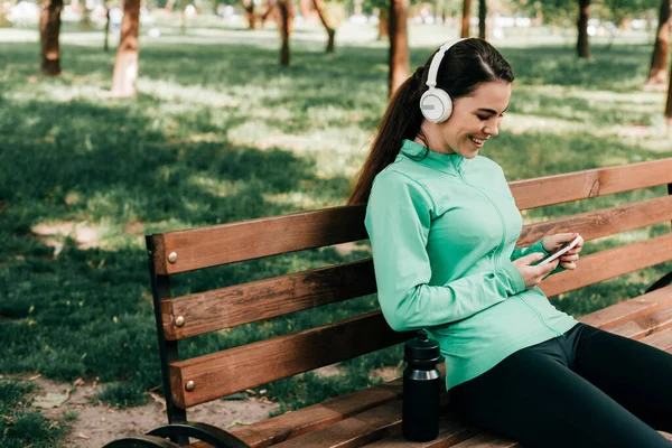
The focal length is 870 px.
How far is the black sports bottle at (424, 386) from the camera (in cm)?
252.5
